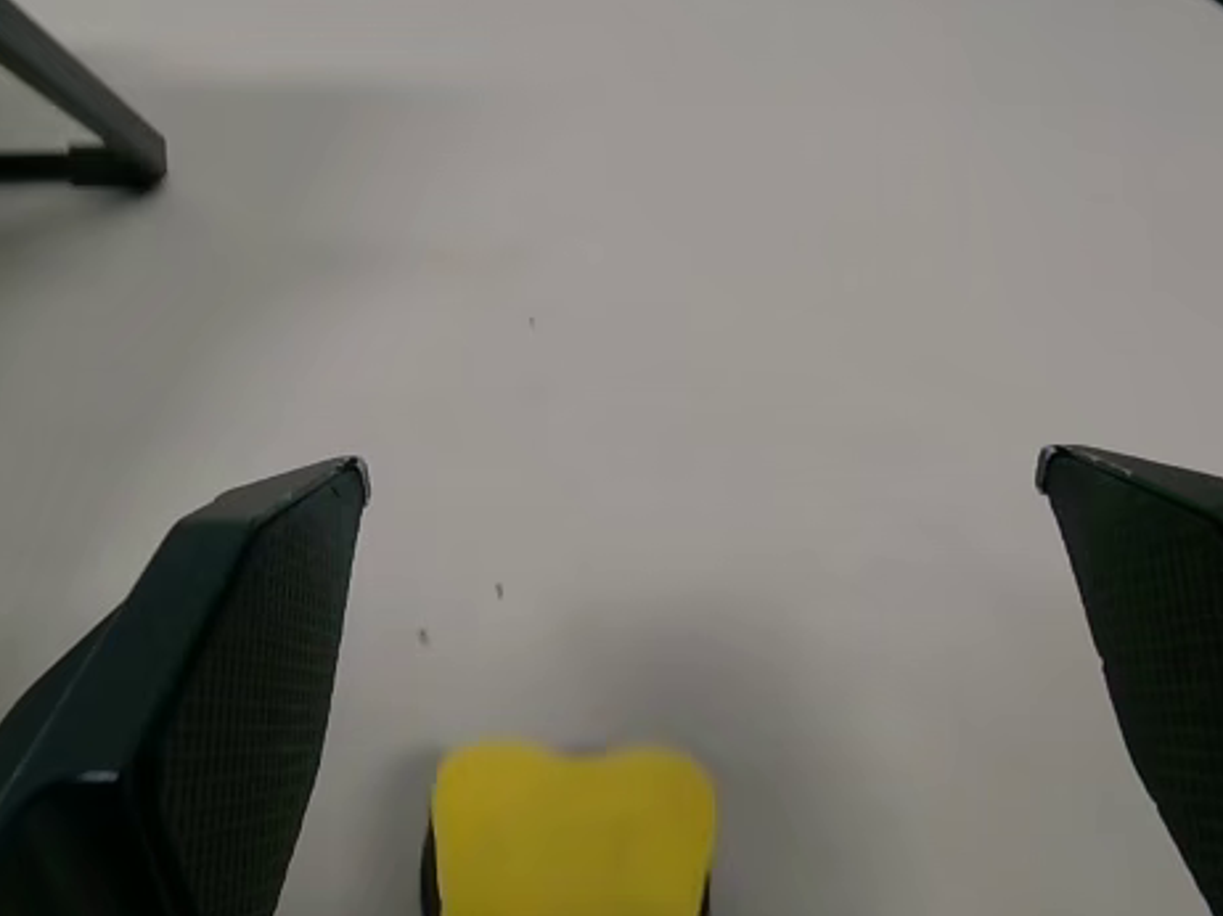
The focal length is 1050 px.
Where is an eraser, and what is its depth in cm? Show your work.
Pixel: (567, 877)
Opposite edges: (421, 883), (707, 894)
Apparent size = sqrt((707 - 421)^2 + (894 - 883)^2) = 286 px
Physical size: about 3.3 cm
Depth = focal length * physical size / apparent size = 1050 * 3.3 / 286 = 12.1 cm
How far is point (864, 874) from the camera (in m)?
0.133
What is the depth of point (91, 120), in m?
0.200
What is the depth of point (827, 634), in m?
0.162
